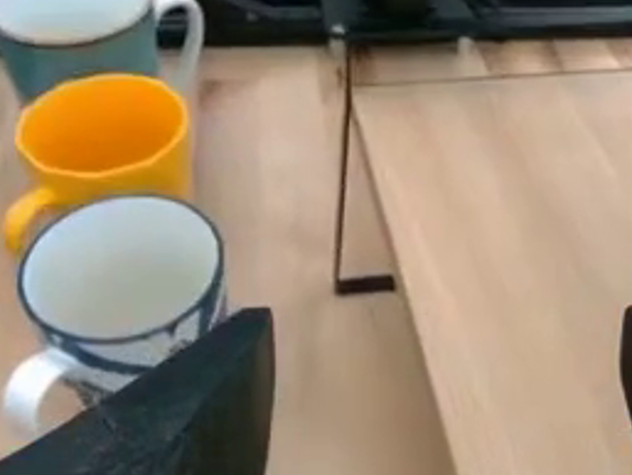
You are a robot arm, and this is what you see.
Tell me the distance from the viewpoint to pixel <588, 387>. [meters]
0.258 meters.

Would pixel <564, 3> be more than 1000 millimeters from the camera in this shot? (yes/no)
No.

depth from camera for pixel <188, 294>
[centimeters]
34.4 centimeters.

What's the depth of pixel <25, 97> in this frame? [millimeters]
490 millimeters.

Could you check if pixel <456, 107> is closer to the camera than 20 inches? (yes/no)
Yes.

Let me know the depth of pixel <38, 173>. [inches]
16.2 inches.

